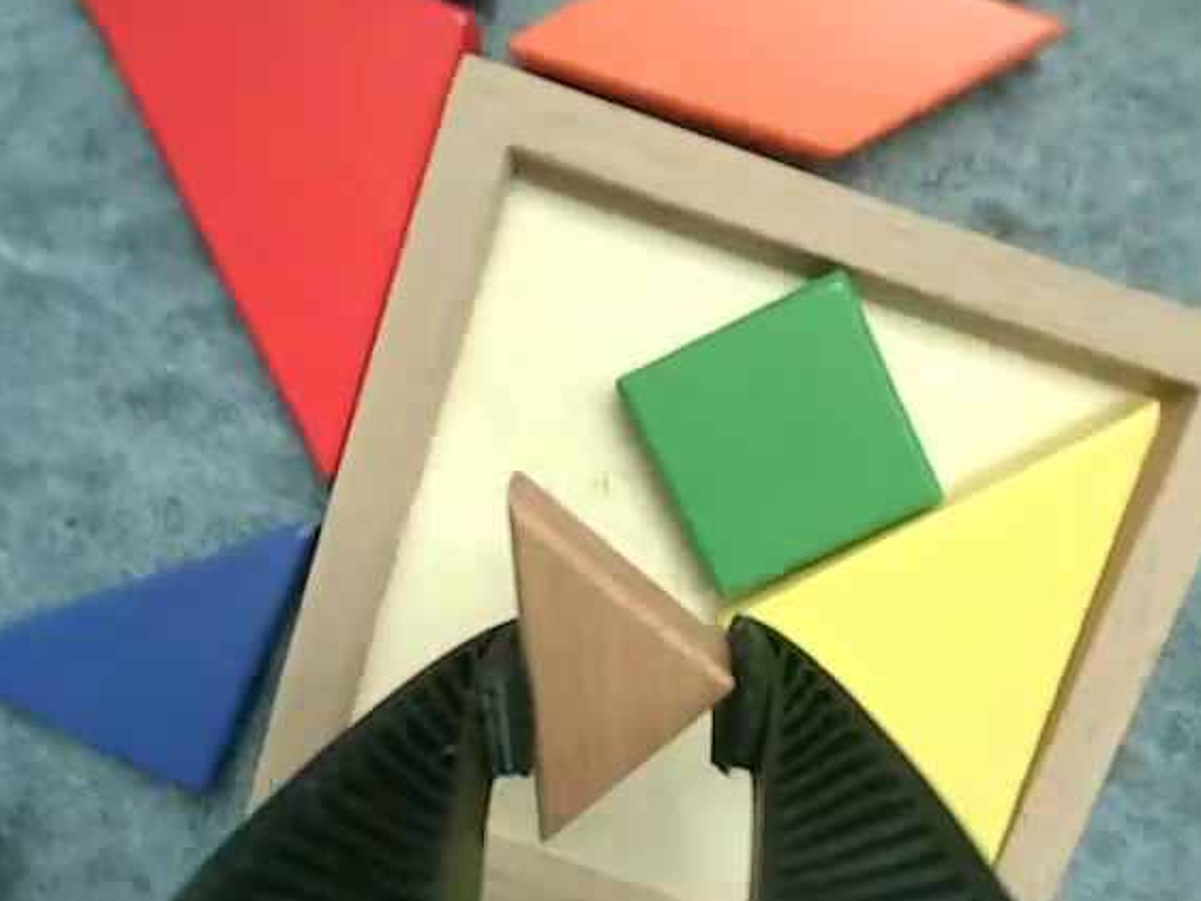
Operator: Would you mind estimating how wide the green square is? Use a full sentence.
Robot: The real-world width of the green square is close to 3.5 cm.
Operator: depth from camera for the green square
Use a full sentence.
Robot: The green square appears at a camera distance of 13.7 cm.
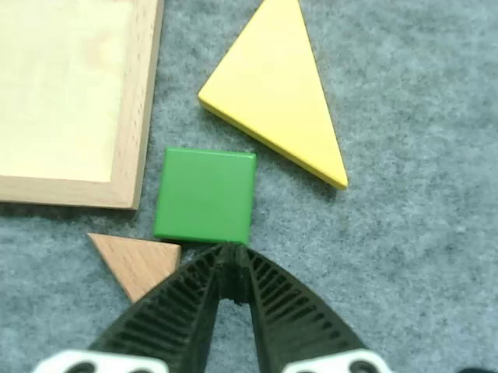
Operator: depth from camera for the green square
Use a full sentence.
Robot: The green square appears at a camera distance of 13.1 cm.
